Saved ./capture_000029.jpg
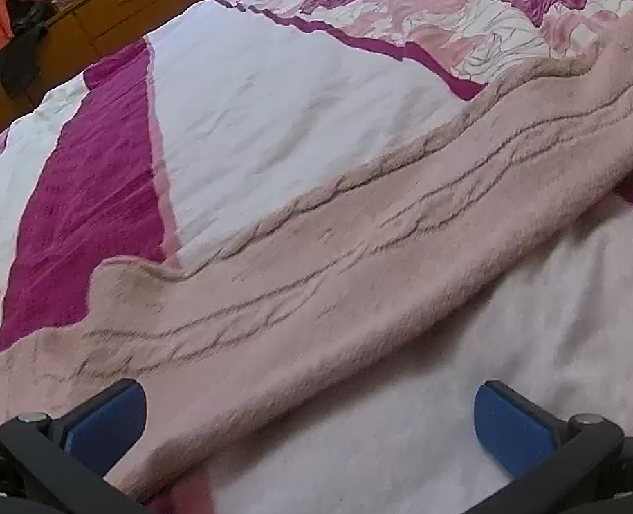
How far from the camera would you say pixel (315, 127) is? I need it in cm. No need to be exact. about 33 centimeters
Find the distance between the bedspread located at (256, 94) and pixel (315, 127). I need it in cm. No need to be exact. about 13 centimeters
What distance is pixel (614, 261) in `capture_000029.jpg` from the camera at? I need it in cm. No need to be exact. about 15 centimeters
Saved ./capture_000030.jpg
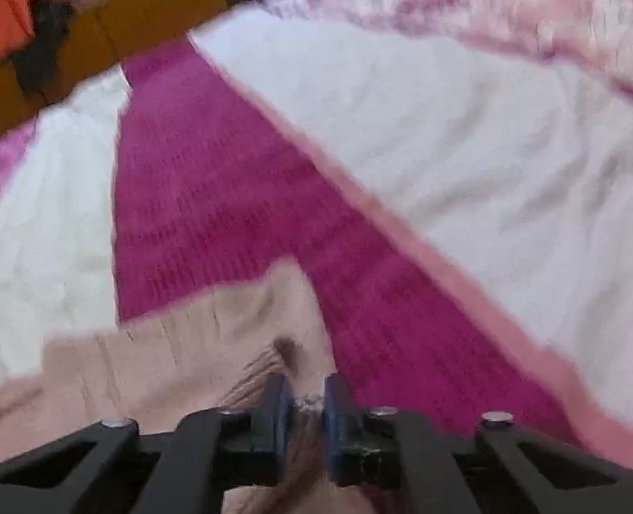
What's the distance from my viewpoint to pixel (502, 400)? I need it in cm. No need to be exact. about 16 centimeters
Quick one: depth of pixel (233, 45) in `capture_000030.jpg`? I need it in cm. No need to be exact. about 94 centimeters
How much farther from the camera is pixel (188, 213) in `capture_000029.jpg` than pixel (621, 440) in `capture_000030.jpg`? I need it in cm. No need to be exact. 20 centimeters
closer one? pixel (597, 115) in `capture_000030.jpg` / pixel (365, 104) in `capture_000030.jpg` pixel (597, 115) in `capture_000030.jpg`
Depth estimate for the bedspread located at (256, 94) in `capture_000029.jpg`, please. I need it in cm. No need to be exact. about 44 centimeters
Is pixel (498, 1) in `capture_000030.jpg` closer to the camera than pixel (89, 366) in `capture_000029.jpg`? no
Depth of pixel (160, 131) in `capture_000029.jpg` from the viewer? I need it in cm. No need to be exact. about 50 centimeters
